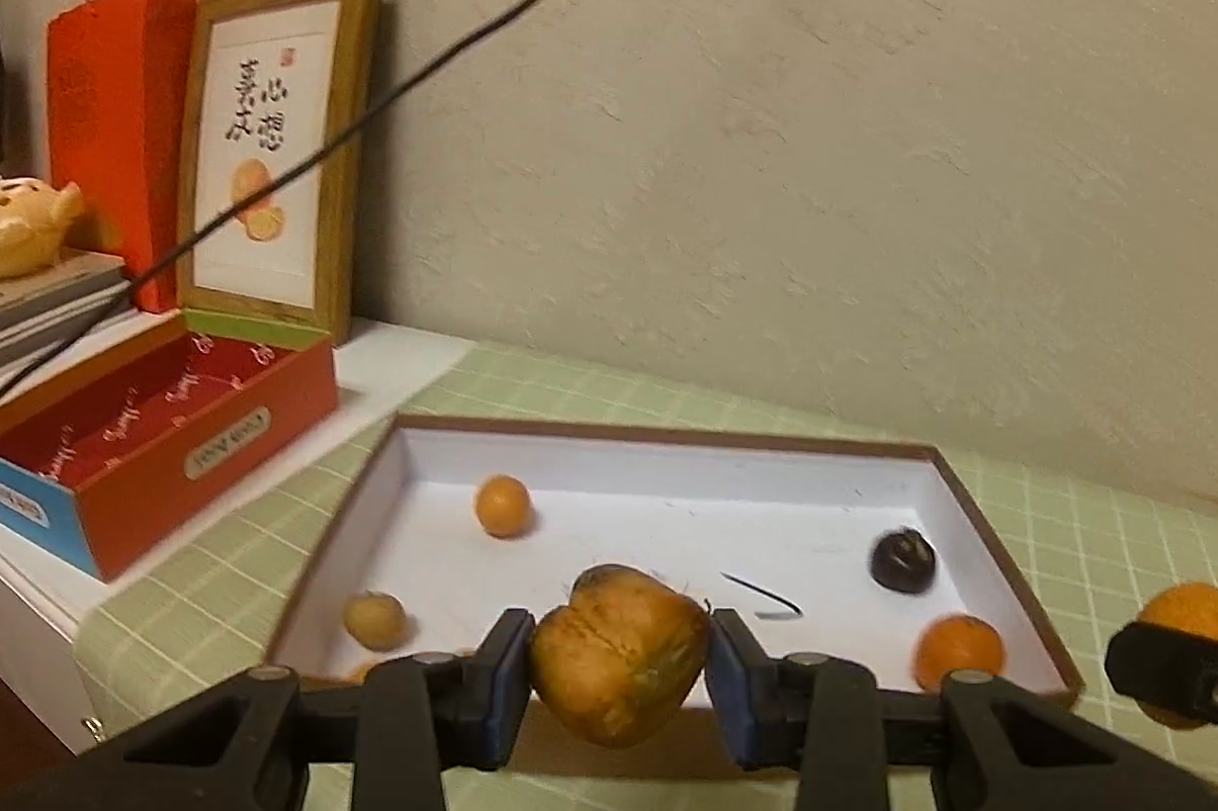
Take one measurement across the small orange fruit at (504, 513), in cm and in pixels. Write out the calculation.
Actual span ≈ 3.5 cm
Edges: (494, 474), (511, 539)
Span in pixels = √((511 - 494)² + (539 - 474)²) = 67 px
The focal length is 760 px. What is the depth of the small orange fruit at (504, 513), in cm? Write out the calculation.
Depth = focal length × actual span / span in pixels = 760 × 3.5 / 67 = 39.7 cm
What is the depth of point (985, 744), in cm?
7.4
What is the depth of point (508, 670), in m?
0.117
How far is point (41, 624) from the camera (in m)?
0.314
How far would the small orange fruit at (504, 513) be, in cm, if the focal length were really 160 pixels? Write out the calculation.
Depth = focal length × actual span / span in pixels = 160 × 3.5 / 67 = 8.4 cm
